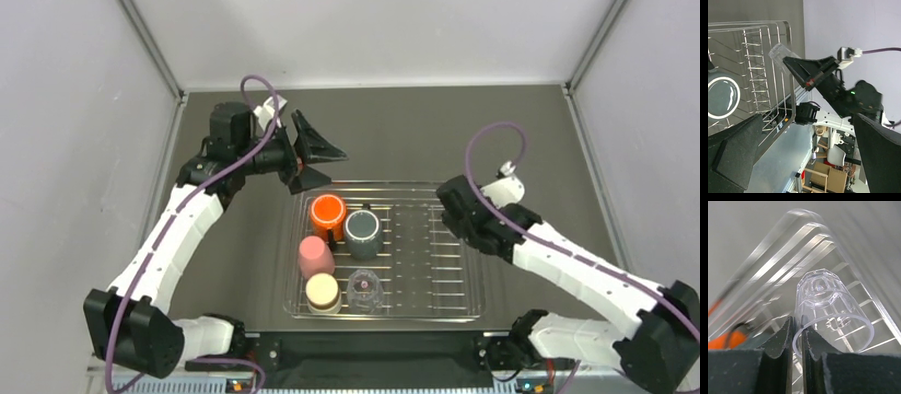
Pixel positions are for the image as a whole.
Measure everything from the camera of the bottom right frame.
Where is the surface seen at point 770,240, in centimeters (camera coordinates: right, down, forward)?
(-6.6, -11.1, 30.4)

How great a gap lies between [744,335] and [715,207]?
302 mm

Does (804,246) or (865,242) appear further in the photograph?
(804,246)

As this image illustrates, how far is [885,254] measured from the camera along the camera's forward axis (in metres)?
0.22

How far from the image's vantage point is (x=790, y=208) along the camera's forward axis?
273 mm

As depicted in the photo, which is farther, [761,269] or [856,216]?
[761,269]

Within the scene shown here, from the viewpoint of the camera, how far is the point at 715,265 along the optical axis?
1.301 feet

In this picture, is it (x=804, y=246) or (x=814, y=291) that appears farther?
(x=804, y=246)

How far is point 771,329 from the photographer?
1.119 feet

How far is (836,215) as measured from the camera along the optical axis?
240mm

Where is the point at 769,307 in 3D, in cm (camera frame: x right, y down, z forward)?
(-7.4, 2.1, 33.3)

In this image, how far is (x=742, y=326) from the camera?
355 mm

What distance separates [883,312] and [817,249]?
0.471 feet

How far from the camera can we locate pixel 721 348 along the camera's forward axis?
0.958 feet

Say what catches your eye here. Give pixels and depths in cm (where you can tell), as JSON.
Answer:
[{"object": "dish rack", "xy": [790, 253], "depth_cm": 28.8}, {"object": "clear cup", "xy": [828, 301]}]

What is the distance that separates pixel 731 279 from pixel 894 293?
1.126 ft

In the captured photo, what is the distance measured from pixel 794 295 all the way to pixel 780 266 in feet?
0.20

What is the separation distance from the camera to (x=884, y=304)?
0.752ft
